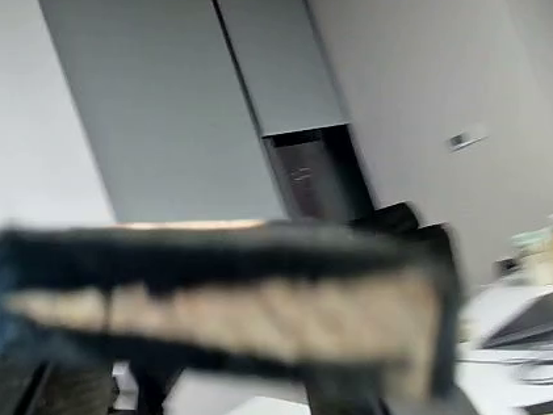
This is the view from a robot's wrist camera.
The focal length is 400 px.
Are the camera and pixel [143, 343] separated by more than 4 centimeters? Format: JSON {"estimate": true}
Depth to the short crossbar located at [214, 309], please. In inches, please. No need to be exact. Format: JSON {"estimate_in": 2}
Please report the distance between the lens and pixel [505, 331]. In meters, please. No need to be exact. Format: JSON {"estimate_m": 0.93}
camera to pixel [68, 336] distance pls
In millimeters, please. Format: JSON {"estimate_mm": 53}
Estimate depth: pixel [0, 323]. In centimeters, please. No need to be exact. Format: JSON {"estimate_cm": 5}
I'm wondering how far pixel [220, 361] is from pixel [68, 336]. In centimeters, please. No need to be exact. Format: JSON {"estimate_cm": 2}
